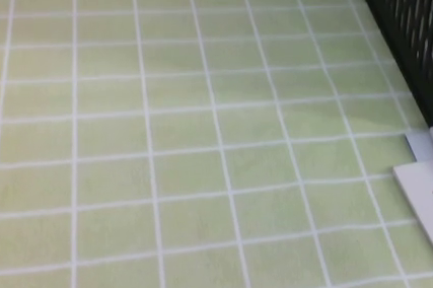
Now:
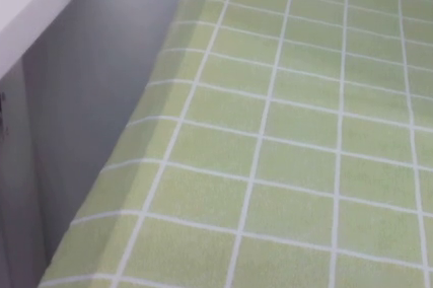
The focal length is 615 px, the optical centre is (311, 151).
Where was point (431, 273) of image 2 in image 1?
[244, 245]
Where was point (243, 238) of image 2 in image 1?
[79, 268]
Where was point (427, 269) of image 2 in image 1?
[240, 243]
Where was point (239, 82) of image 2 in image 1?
[43, 107]
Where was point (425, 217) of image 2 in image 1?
[234, 195]
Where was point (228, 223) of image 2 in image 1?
[61, 258]
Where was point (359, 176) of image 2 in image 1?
[173, 173]
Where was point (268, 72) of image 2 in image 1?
[68, 88]
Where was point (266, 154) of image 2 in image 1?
[83, 178]
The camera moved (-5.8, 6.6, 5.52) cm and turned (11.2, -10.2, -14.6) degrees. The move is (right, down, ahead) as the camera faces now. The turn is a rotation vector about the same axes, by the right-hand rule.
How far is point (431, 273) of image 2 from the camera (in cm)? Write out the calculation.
In image 1: (244, 245)
Lens distortion: small
Without the rotation = (244, 245) rotated by (-11.2, 10.2, 14.6) degrees = (314, 364)
Shift in x = 314 - 431 = -117 px
Pixels from centre = 314 - 311 = 3 px
Depth = (focal length * move right - pixels from centre * move ahead) / shift = (615 * (-5.8) - 3 * 5.52) / (-117) = (-3567 - 16.56) / (-117) = -3583.56 / (-117) = 30.6 cm
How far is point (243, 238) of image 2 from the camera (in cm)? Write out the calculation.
In image 1: (79, 268)
Lens distortion: small
Without the rotation = (79, 268) rotated by (-11.2, 10.2, 14.6) degrees = (152, 338)
Shift in y = 338 - 238 = 100 px
Pixels from centre = 338 - 151 = 187 px
Depth = (focal length * move down - pixels from centre * move ahead) / shift = (615 * 6.6 - 187 * 5.52) / 100 = (4059 - 1032.24) / 100 = 3026.76 / 100 = 30.3 cm
